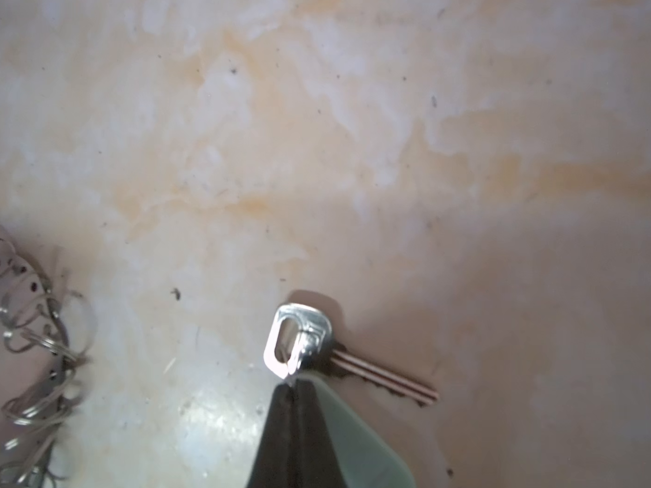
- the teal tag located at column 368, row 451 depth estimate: 99mm.
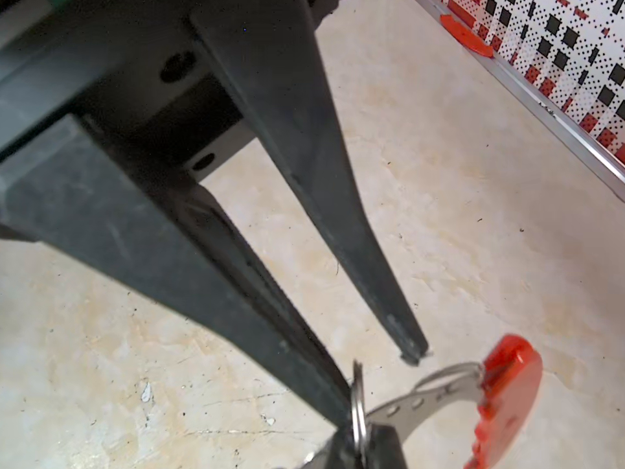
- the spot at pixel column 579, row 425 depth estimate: 375mm.
